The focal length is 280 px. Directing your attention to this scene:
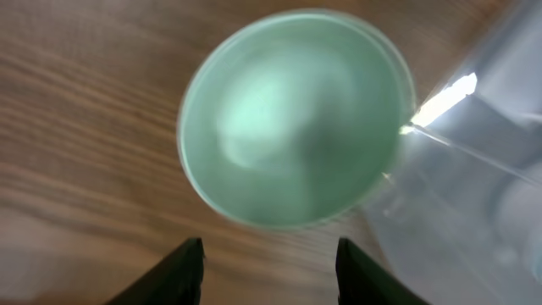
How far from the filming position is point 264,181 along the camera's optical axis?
7.68 inches

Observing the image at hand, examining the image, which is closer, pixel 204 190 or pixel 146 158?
pixel 204 190

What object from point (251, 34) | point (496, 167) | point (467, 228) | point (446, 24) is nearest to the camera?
point (251, 34)

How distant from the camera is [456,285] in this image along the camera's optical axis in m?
0.32

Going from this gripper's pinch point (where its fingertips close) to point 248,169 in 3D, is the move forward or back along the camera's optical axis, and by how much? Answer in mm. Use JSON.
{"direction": "forward", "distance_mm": 99}

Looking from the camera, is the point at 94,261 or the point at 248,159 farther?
the point at 94,261

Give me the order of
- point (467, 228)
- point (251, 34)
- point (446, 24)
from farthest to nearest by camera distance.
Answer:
point (467, 228), point (446, 24), point (251, 34)

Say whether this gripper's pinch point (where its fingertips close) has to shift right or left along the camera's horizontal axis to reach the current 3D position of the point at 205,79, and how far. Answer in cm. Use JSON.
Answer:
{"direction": "left", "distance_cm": 3.1}

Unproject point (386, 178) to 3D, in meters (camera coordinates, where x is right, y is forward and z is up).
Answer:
(0.093, 0.222, -0.020)

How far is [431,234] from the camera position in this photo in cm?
26.4

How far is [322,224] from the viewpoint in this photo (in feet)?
0.77

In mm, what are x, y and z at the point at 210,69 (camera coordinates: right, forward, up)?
(-29, 129, 39)

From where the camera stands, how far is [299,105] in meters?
0.18

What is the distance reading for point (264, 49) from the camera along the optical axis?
0.520 feet

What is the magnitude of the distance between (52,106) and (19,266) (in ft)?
0.45

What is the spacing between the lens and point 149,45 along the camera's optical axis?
0.15 meters

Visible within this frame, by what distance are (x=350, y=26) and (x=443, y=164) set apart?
0.16 metres

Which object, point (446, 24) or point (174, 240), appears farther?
point (174, 240)

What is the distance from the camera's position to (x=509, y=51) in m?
0.19

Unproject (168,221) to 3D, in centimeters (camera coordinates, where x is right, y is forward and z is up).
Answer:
(-7.8, 20.7, -5.2)

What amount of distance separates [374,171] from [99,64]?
171mm

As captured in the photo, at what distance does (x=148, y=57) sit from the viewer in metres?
0.15

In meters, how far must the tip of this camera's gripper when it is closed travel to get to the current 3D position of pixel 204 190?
0.07

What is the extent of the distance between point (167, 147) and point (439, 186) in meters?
0.22

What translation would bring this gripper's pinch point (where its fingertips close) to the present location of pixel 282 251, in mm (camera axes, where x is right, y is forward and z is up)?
(10, 147, -53)

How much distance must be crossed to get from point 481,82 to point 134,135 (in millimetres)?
240

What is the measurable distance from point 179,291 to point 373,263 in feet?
0.17
